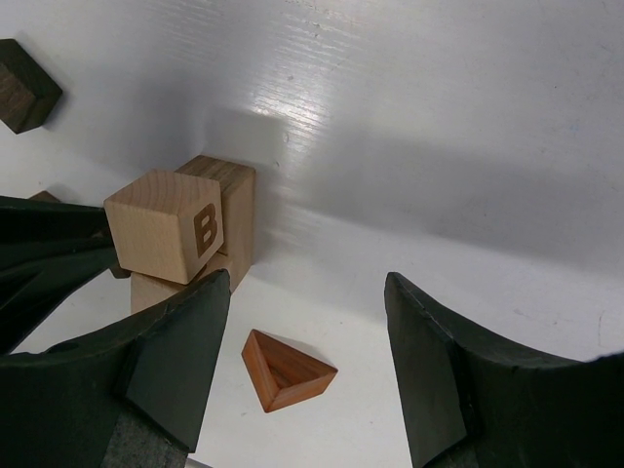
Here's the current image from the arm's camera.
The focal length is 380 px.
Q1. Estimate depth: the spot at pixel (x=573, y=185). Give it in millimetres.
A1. 145 millimetres

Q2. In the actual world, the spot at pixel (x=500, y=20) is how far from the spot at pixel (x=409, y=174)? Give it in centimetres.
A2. 6.1 centimetres

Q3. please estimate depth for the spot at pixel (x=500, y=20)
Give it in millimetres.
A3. 125 millimetres

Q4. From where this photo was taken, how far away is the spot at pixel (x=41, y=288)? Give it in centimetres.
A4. 14.4 centimetres

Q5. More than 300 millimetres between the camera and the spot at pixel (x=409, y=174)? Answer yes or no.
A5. no

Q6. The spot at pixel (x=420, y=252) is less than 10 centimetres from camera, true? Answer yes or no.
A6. no

